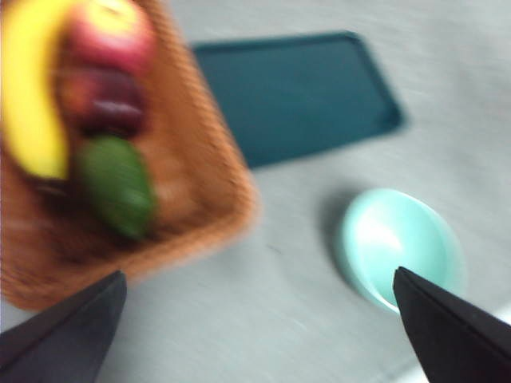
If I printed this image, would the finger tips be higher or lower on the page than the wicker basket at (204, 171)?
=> The finger tips are lower in the image.
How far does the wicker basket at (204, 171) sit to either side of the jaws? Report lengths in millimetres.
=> Relative to the jaws, the side-to-side position of the wicker basket at (204, 171) is 55 mm to the left.
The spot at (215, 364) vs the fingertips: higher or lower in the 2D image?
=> The spot at (215, 364) is lower in the 2D image.
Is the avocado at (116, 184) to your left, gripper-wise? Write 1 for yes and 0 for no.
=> 1
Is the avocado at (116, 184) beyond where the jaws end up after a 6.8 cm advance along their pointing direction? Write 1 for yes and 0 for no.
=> 1
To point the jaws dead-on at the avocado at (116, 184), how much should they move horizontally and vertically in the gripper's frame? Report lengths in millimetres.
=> To center the avocado at (116, 184) on the tool axis, the gripper moves 112 mm to the left and 21 mm down.
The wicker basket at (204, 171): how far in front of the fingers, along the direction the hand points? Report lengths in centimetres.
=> The along-axis distance from the fingertips to the wicker basket at (204, 171) works out to 22.1 cm.
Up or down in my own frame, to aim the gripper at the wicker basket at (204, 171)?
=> In the end effector's frame, pointing straight at the wicker basket at (204, 171) requires the gripper to move down.
